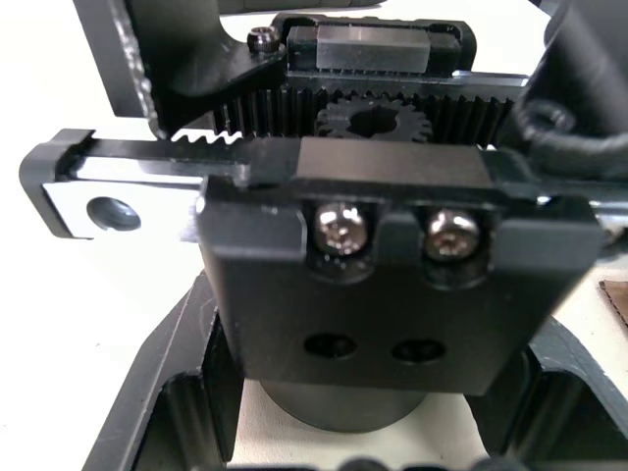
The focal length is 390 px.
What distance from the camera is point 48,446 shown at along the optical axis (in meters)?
0.079

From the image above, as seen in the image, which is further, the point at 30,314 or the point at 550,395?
the point at 30,314

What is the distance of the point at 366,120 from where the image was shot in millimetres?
62

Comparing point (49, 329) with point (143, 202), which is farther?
point (49, 329)

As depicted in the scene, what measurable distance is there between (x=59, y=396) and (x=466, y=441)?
0.091 metres

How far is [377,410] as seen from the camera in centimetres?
8.1

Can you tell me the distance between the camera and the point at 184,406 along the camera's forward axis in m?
0.062

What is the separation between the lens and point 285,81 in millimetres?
68

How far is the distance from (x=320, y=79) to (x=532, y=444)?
73 mm

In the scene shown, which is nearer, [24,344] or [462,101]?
[462,101]

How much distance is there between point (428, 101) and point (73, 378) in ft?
0.317

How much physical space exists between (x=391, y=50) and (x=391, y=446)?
3.10 inches

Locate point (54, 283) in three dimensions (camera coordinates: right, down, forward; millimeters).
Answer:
(-71, 14, 109)

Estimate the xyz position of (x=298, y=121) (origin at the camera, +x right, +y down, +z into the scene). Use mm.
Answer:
(-2, -19, 68)

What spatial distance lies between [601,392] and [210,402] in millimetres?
61

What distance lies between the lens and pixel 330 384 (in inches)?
2.46

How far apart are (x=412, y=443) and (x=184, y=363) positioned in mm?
54

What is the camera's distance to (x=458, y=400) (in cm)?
9.0

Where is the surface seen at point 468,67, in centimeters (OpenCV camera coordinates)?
(3.0, -3.1, 7.2)

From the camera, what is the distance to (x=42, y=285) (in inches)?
4.27

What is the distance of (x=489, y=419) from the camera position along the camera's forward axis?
0.072m
